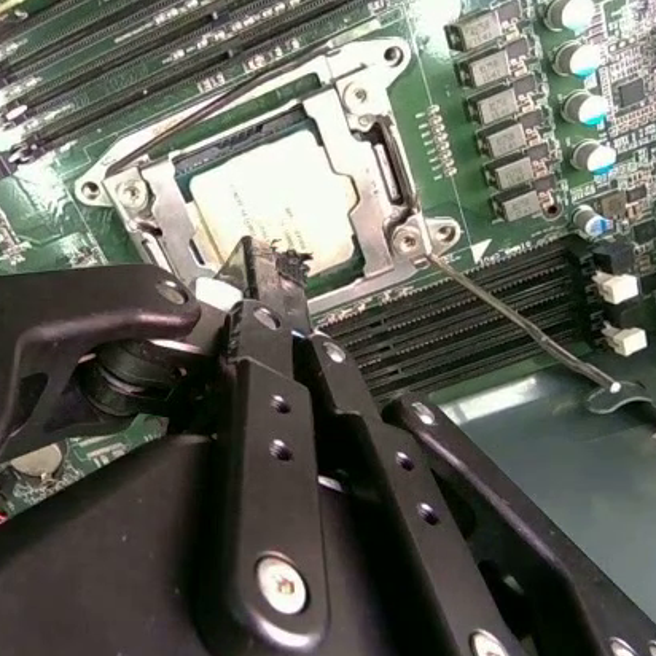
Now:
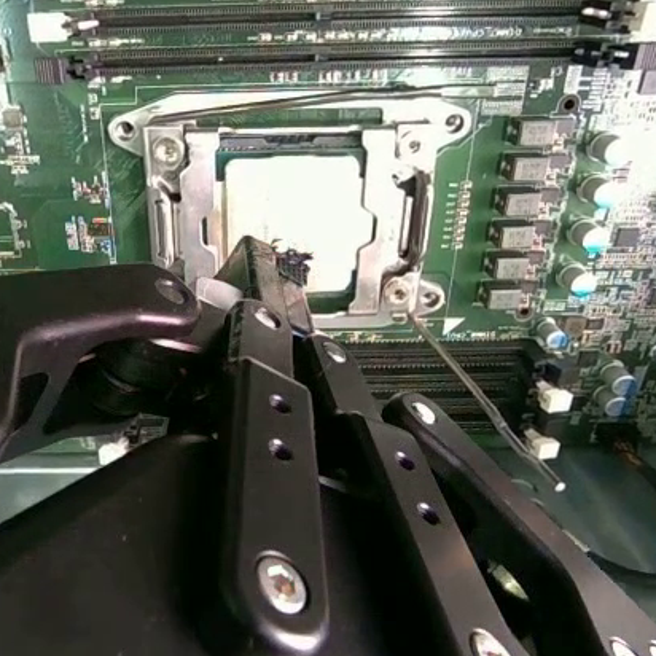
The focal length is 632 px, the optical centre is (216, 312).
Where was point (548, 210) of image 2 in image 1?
[531, 100]
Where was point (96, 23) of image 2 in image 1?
[24, 107]
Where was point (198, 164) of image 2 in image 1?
[164, 195]
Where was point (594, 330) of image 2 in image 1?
[639, 200]
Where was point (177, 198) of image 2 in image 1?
[159, 232]
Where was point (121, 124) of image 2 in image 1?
[85, 186]
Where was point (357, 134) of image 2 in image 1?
[299, 107]
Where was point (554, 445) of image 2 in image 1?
[639, 334]
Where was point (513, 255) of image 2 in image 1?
[512, 159]
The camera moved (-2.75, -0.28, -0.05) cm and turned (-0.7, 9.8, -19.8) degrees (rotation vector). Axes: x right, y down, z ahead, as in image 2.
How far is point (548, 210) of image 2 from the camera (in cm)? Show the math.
Same point in image 1: (531, 100)
Lens distortion: small
With the camera's turn undone = (531, 100) rotated by (0.7, -9.8, 19.8) degrees = (457, 201)
Disparity in x = 457 - 548 = -91 px
Pixels from centre = 457 - 216 = 241 px
Depth = (focal length * move right - pixels from centre * move ahead) / disparity = (632 * (-2.75) - 241 * (-0.05)) / (-91) = (-1738 - (-12.05)) / (-91) = -1725.95 / (-91) = 19.0 cm
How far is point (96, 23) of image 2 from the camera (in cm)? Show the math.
Same point in image 1: (24, 107)
Lens distortion: small
With the camera's turn undone = (24, 107) rotated by (0.7, -9.8, 19.8) degrees = (-10, 10)
Disparity in x = -10 - 96 = -106 px
Pixels from centre = -10 - 216 = -226 px
Depth = (focal length * move right - pixels from centre * move ahead) / disparity = (632 * (-2.75) - (-226) * (-0.05)) / (-106) = (-1738 - 11.3) / (-106) = -1749.3 / (-106) = 16.5 cm
